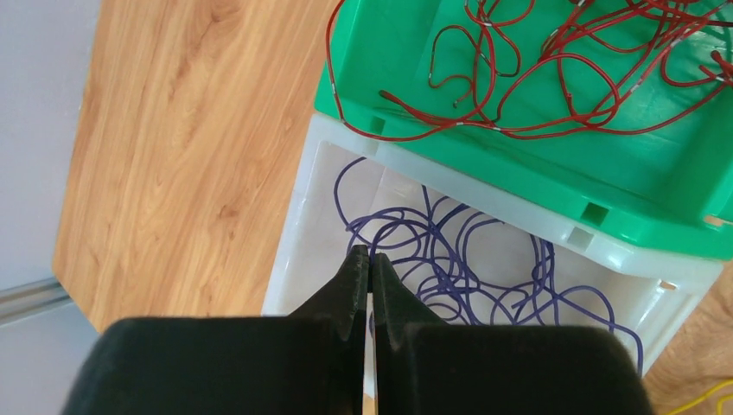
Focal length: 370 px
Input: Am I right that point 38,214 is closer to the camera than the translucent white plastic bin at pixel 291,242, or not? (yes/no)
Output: No.
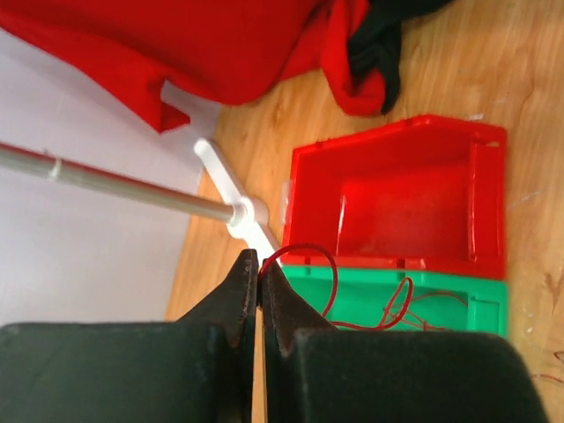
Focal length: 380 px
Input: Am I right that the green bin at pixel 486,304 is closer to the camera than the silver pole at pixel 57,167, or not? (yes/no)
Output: Yes.
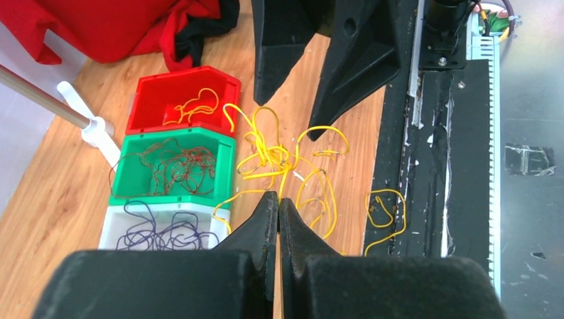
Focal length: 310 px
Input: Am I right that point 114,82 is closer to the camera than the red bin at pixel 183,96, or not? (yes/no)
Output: No.
